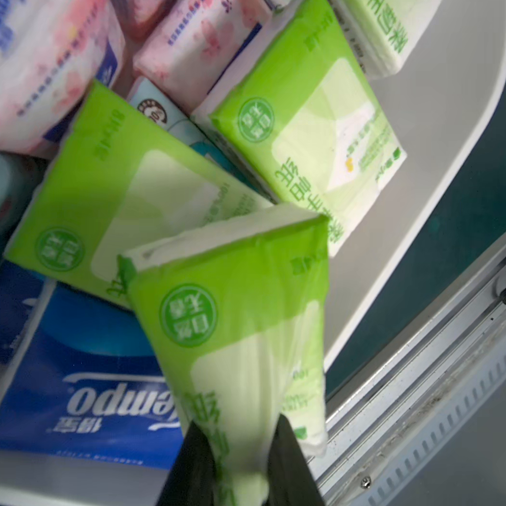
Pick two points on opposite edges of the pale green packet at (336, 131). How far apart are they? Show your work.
Real span: about 7.3 cm
Endpoints: (247, 46), (388, 180)
Apparent span = sqrt((388 - 247)^2 + (180 - 46)^2) = 195 px
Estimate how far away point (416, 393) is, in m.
0.266
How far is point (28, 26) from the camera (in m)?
0.067
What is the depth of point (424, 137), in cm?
16.4
